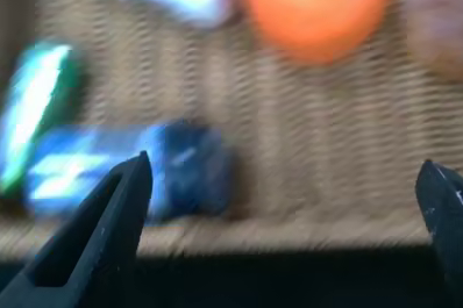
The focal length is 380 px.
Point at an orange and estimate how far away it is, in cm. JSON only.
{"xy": [317, 14], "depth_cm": 17.1}
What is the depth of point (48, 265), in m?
0.083
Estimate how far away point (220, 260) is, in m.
0.216
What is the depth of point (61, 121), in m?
0.214
